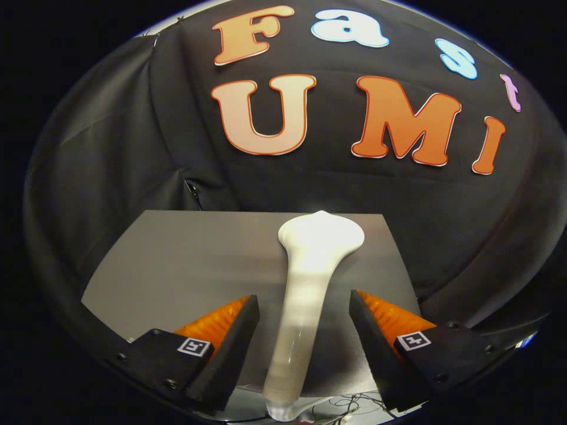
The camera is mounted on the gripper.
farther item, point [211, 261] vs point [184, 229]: Point [184, 229].
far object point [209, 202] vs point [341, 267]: Point [209, 202].
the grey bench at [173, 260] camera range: 23.3 cm.
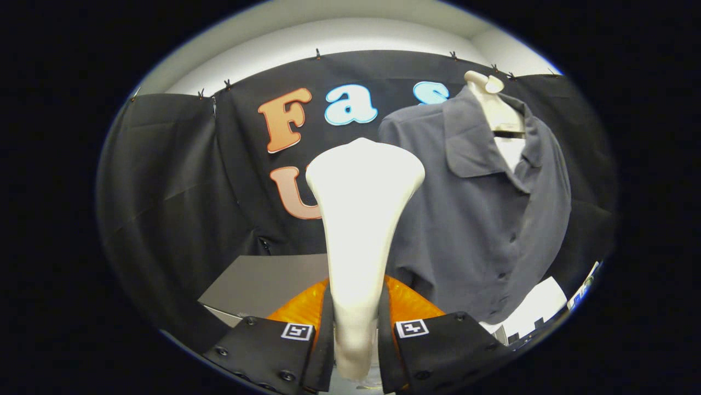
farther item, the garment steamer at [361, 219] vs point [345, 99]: Point [345, 99].
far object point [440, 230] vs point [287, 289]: Point [287, 289].
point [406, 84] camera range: 71.6 cm.
